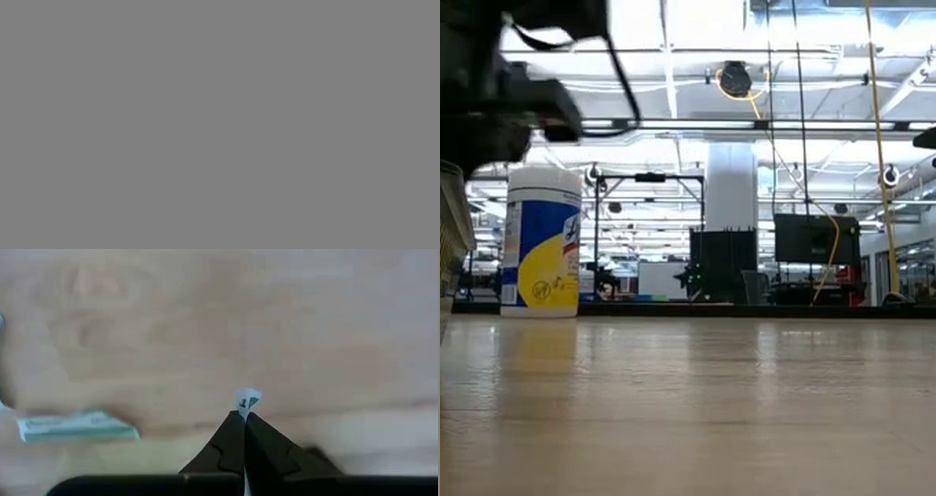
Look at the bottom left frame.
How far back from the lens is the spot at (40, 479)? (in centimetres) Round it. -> 22
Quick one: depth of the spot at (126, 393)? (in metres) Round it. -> 0.18
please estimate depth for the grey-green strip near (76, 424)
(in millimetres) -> 186
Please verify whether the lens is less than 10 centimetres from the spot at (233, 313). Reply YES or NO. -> NO.
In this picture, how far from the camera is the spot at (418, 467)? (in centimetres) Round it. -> 22
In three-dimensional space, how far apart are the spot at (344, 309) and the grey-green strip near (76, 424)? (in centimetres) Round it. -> 20
